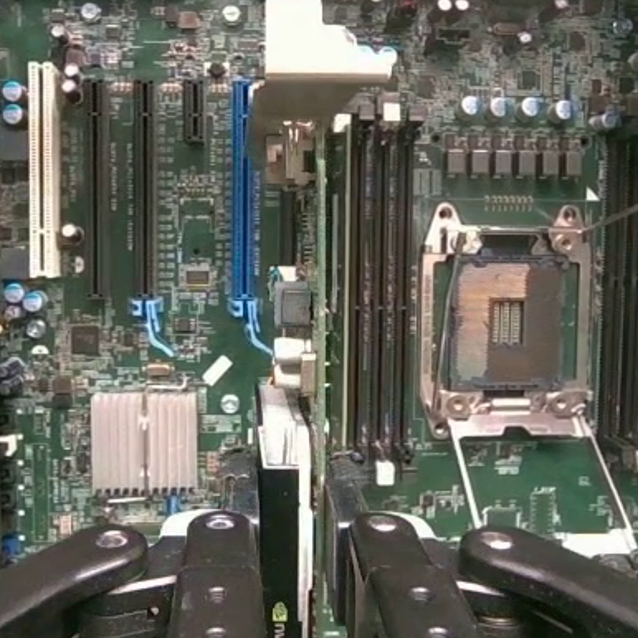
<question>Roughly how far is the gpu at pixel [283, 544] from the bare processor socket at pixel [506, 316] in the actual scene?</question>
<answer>0.193 metres</answer>
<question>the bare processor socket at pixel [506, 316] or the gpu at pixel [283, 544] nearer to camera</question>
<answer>The gpu</answer>
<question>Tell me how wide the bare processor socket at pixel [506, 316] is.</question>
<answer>0.048 metres</answer>
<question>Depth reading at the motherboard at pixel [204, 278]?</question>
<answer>0.275 metres</answer>
